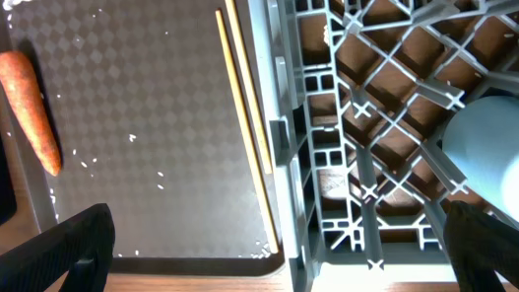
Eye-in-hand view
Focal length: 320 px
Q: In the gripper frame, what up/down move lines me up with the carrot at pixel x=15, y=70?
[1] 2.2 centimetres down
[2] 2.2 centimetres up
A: 1
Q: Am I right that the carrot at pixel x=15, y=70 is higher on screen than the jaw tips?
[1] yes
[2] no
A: 1
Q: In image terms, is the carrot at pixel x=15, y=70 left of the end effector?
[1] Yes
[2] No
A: 1
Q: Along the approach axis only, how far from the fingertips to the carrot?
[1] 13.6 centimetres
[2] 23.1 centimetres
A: 2
